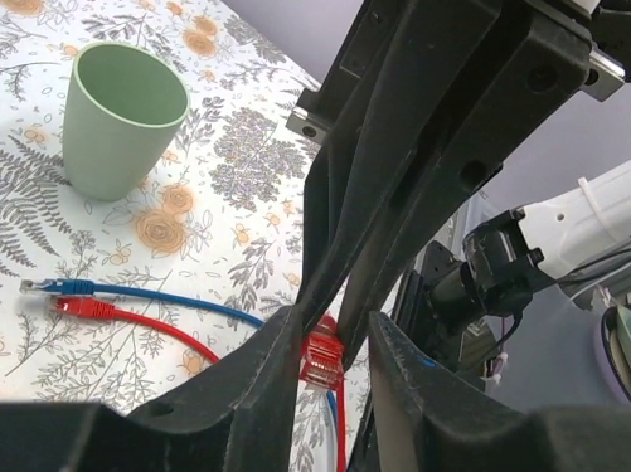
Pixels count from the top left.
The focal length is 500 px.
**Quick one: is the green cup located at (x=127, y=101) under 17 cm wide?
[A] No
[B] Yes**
B

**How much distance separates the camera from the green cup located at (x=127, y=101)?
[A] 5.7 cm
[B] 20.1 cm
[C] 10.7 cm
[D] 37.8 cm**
D

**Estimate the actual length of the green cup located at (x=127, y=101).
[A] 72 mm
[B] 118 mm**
B

